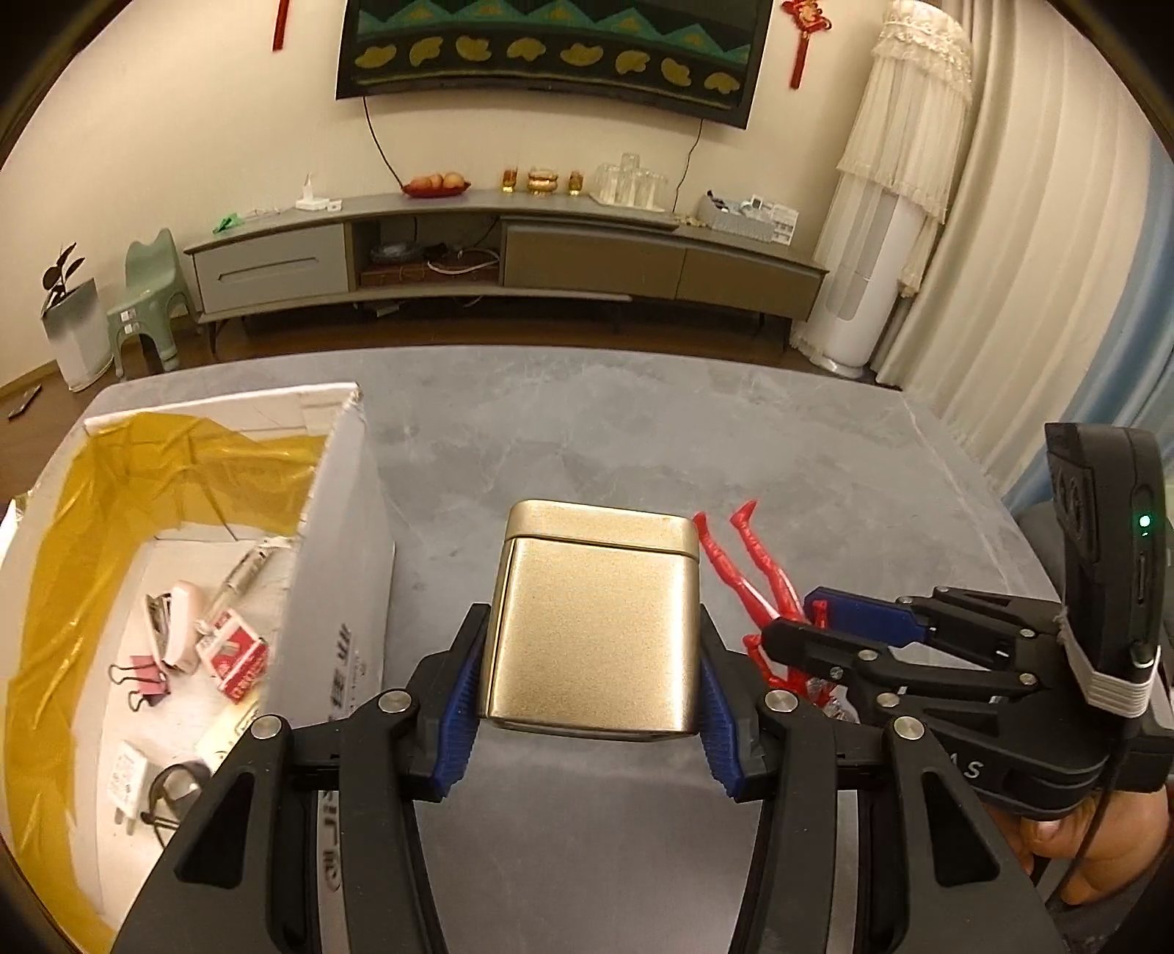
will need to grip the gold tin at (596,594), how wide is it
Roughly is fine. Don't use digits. four centimetres
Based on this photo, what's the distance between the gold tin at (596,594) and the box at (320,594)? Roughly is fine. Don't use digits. ten centimetres
